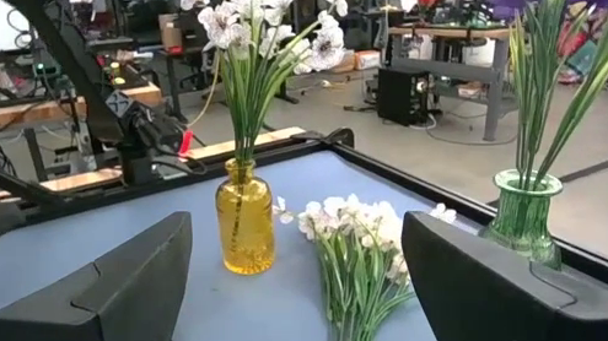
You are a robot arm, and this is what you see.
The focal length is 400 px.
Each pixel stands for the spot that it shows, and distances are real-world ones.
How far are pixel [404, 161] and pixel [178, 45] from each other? Best guess: 2.44 m.
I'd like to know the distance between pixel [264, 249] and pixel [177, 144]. I get 0.30 m.
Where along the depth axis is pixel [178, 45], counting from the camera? I'd estimate 3.80 m.
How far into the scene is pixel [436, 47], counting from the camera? It's 3.75 m away.
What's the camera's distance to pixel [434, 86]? It's 3.65 m away.
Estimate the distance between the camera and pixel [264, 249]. Depth: 0.45 m.
